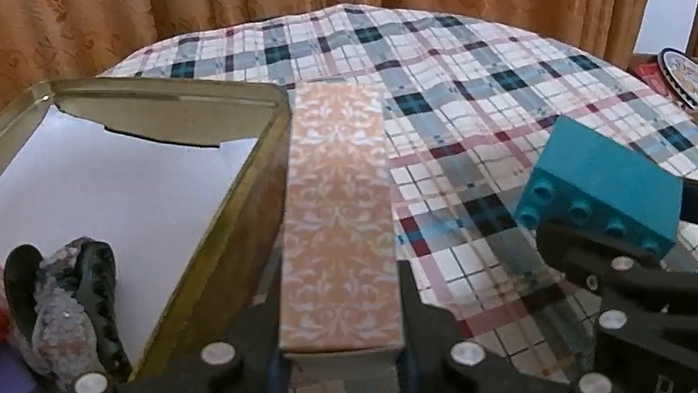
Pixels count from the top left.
I'm wondering whether the narrow patterned box seen at 340,219 is less wide than 1 centimetre. (yes/no)
Answer:
no
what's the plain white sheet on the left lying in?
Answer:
a gold-coloured tray
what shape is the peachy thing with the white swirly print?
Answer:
it's a long, narrow rectangular box.
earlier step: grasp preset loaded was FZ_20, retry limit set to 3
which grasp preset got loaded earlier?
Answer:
the grasp preset loaded was FZ_20.
Looking at this photo, what's the depth of the narrow patterned box seen at 340,219?
Answer:
around 10 centimetres
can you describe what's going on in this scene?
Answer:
a table with a checked cloth has a gold-coloured tray with a white lining on the left and a peach patterned box in the middle. a teal toy block is by some black gripper parts on the right. there's an orange-brown curtain behind the table.
